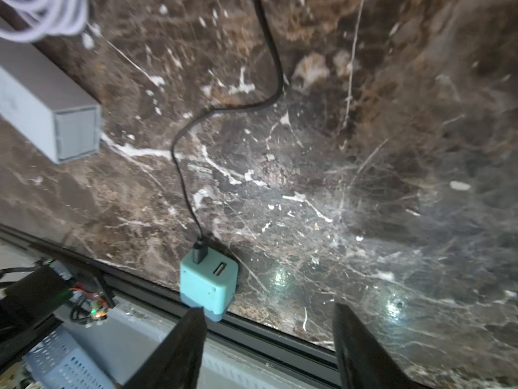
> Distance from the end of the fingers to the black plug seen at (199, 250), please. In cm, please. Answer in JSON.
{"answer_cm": 8.3}
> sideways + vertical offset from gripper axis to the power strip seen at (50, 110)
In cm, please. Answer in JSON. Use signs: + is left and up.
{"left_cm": 13.6, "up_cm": 7.1}
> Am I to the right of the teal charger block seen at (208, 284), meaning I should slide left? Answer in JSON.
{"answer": true}
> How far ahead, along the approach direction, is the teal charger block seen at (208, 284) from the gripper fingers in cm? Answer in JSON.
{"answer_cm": 5.1}
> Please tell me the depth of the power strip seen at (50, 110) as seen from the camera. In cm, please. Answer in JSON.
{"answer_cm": 13.4}
